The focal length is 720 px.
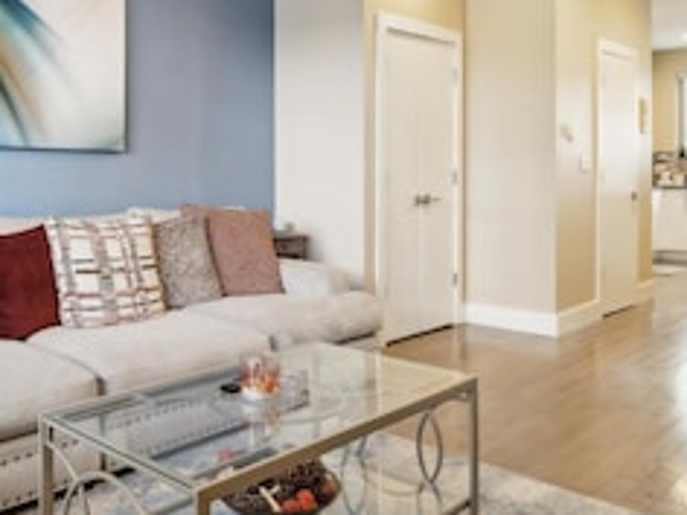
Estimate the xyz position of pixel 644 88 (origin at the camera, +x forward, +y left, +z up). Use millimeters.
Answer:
(6635, -2398, 1469)

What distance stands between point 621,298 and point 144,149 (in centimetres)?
409

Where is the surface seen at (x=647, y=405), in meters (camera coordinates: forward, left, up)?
(3.83, -1.31, -0.64)

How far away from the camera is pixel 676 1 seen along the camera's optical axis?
7.38 meters

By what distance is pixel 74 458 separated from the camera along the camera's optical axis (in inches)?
90.2

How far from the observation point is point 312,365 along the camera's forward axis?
2534 millimetres

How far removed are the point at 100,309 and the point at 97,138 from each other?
1064 millimetres

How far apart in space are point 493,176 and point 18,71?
3394mm

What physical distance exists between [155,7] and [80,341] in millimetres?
2096

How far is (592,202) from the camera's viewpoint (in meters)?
5.77

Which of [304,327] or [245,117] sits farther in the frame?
[245,117]

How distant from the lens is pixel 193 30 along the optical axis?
13.2ft

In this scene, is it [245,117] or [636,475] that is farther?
[245,117]

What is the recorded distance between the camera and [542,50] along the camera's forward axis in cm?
510

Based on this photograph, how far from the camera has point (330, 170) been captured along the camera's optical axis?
4489 mm

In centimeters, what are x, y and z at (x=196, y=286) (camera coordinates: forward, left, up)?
(340, 73, -13)

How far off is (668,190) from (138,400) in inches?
339

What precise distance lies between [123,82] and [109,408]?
2208mm

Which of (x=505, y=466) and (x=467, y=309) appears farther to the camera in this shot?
(x=467, y=309)

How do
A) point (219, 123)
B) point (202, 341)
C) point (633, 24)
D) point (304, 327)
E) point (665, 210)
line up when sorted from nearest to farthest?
point (202, 341), point (304, 327), point (219, 123), point (633, 24), point (665, 210)

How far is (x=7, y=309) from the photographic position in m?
2.57

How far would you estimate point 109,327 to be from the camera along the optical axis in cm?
284

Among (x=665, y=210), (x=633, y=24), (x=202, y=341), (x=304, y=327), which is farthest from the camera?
(x=665, y=210)
